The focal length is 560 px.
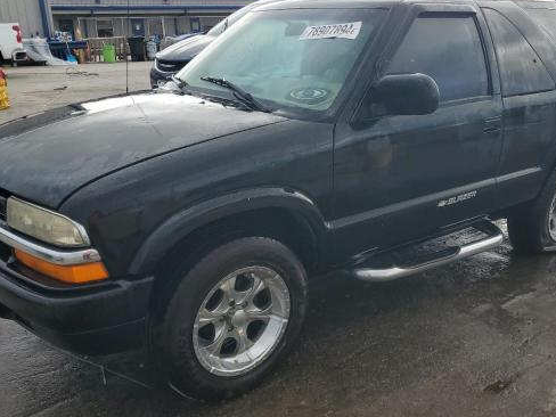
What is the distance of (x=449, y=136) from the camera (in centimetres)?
322

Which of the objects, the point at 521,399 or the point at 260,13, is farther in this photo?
the point at 260,13

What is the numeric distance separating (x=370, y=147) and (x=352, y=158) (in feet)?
0.42

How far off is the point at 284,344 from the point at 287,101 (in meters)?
1.27

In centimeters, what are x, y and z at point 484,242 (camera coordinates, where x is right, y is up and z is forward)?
(132, -21, 353)

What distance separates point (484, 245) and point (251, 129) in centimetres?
176

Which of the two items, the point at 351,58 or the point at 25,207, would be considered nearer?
the point at 25,207

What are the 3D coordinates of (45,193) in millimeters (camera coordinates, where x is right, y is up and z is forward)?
(-953, 63, 2311)

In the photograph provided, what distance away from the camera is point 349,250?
3.04 m

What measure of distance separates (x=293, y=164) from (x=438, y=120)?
1.02 metres

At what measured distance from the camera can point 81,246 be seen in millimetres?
2233

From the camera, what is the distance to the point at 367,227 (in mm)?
3025

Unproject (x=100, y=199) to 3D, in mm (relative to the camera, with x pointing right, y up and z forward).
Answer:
(-696, 34, 2217)

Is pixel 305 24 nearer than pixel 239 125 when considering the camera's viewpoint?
No

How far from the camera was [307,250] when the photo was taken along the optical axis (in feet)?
9.59

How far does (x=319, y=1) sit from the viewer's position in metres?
3.48

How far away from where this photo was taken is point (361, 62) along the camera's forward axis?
9.56 feet

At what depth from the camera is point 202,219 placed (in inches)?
94.4

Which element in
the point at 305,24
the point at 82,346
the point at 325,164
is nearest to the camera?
the point at 82,346

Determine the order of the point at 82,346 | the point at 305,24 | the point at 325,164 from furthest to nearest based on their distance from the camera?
the point at 305,24, the point at 325,164, the point at 82,346

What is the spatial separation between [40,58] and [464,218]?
22.0 metres

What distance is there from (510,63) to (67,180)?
284cm

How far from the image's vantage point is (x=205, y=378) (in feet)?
8.52
